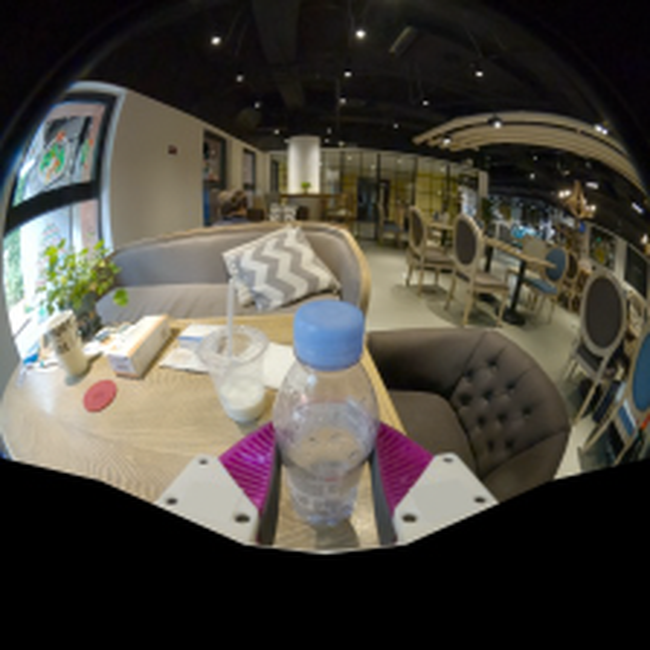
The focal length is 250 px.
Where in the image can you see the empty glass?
(239,375)

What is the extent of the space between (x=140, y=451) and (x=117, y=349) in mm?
217

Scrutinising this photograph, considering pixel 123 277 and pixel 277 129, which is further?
pixel 277 129

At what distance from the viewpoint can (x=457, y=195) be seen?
534.9cm

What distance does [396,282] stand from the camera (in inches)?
125.98

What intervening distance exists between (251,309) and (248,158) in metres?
5.188

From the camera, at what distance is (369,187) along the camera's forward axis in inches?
215.59

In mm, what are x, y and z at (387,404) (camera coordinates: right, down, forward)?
(90, 121, 357)

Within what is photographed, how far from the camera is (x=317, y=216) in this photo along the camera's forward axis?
451.6 cm

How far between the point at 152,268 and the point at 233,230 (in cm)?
60.9

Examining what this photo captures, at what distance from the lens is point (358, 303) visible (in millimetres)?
1039

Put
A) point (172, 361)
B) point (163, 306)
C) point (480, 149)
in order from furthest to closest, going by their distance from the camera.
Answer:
point (480, 149)
point (163, 306)
point (172, 361)

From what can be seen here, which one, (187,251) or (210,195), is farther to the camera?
(210,195)

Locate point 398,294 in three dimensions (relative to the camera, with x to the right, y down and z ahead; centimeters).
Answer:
(82.4, -33.2, 280.4)

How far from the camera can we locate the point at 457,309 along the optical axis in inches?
97.56

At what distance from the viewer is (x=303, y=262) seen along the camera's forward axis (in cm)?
120.2

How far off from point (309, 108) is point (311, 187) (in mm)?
1698

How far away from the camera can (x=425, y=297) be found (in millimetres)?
2750
